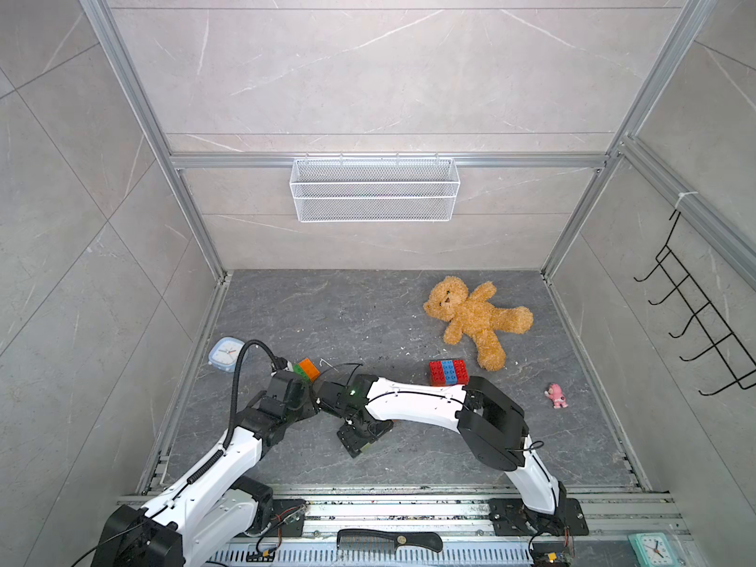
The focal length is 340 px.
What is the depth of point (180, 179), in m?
0.967
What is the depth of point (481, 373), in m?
0.967
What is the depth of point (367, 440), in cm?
76.3
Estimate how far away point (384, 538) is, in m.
0.725
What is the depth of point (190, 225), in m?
1.070
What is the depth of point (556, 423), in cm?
89.1
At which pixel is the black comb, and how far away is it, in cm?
(348, 537), 72.7 cm
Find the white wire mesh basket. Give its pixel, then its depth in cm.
(421, 193), 90.0 cm
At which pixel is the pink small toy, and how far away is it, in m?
(554, 391), 0.917 m
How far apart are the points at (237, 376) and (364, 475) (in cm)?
39.8
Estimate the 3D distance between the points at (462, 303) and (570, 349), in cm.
35.7
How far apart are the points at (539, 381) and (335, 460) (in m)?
0.597
